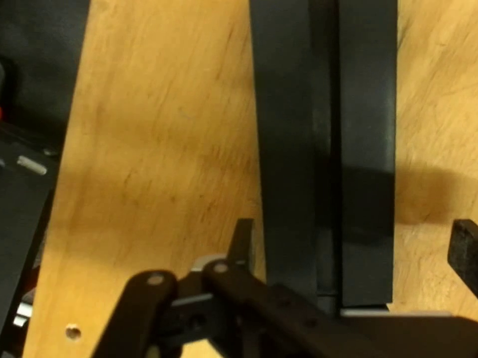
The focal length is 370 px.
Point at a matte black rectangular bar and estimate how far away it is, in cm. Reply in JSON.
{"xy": [366, 15], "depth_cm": 15.7}
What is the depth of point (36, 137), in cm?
25.3
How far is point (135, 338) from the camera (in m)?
0.08
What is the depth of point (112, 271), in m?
0.20
